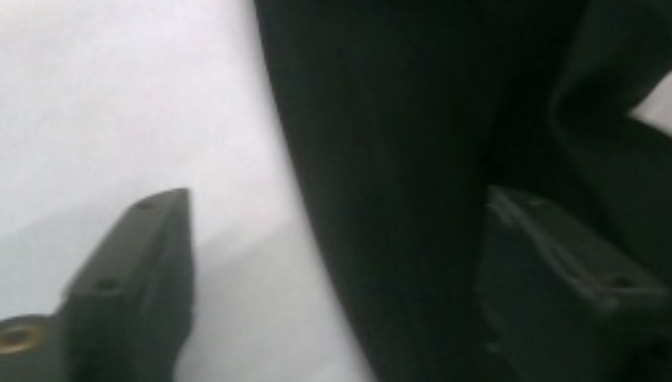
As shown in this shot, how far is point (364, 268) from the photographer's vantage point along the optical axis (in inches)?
4.45

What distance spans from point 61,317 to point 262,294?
0.193 ft

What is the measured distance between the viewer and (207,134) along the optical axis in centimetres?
13.1

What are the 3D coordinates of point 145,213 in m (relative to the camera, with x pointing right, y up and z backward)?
(-0.030, -0.003, -0.087)

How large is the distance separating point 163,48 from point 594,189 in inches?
4.13

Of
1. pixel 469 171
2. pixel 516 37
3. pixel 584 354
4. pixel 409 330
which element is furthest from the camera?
pixel 516 37

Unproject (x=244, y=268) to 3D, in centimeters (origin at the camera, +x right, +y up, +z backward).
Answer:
(-2.0, -1.7, -12.0)

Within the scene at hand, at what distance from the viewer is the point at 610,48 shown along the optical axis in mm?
154

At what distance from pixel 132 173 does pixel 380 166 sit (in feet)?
0.178

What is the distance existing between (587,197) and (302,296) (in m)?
0.066

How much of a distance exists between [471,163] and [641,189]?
4.0cm

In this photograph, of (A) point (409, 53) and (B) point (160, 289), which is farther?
(A) point (409, 53)

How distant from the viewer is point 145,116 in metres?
0.128

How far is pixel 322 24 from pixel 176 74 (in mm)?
38

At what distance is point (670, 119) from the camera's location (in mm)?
179

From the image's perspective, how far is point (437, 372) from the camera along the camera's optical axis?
0.103 meters

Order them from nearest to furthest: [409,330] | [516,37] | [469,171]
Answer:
[409,330] < [469,171] < [516,37]

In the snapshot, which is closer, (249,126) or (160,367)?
(160,367)

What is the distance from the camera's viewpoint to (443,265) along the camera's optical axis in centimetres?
11.4

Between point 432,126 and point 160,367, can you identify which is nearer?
point 160,367

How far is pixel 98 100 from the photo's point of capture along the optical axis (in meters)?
0.126

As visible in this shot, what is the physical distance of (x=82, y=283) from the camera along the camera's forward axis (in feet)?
0.219

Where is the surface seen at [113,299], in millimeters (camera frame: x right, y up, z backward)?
(-26, -13, -64)
